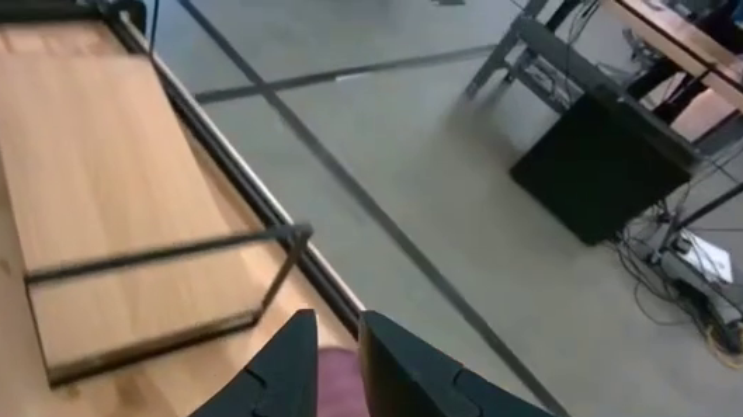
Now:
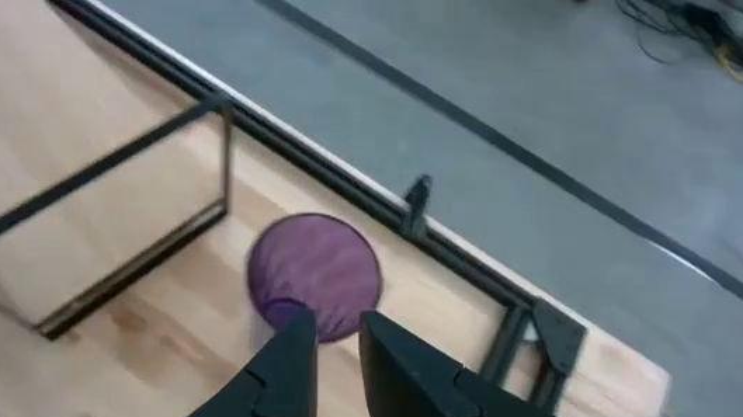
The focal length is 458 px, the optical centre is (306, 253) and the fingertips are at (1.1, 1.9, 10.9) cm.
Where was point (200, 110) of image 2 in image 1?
[267, 234]
